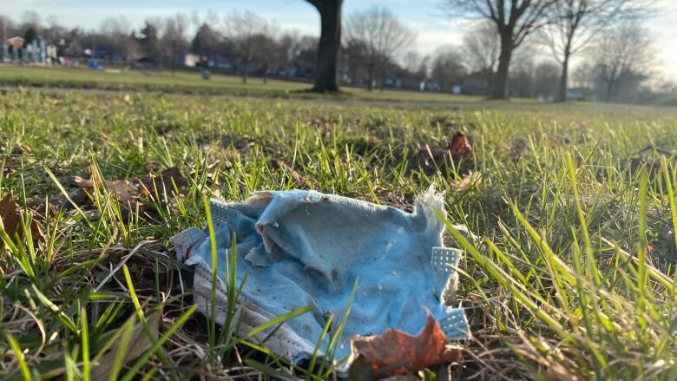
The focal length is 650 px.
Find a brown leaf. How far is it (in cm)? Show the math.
Pixel: (407, 349)
Opposite edges: (353, 351), (457, 348)
Apparent span = √((457 − 353)² + (351 − 348)²) = 104 px
Real span ≈ 4.9 cm
Distance from the camera = focal length × real span / apparent span = 650 × 4.9 / 104 = 30.6 cm
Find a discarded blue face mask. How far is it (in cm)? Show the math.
Pixel: (328, 266)
Opposite edges: (177, 252), (456, 276)
Apparent span = √((456 − 177)² + (276 − 252)²) = 280 px
Real span ≈ 16.2 cm
Distance from the camera = focal length × real span / apparent span = 650 × 16.2 / 280 = 37.6 cm
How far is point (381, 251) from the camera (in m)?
0.39
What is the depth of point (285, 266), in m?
0.38
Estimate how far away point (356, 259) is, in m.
0.39
